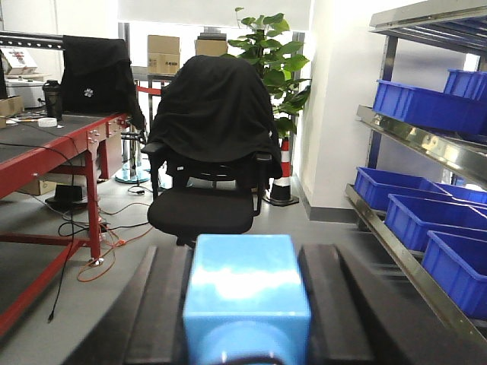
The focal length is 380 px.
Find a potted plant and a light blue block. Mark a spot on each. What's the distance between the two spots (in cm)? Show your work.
Potted plant: pixel (266, 53), depth ≈ 288.0 cm
Light blue block: pixel (247, 285), depth ≈ 8.7 cm
Offset across the image ≈ 93.2 cm
Depth offset = 288.0 - 8.7 = 279.3 cm
Total distance = √(offset across the image² + depth offset²) = √(93.2² + 279.3²) = 294.4 cm
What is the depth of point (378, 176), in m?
2.334
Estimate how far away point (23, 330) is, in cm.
159.4
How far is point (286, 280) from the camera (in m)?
0.089
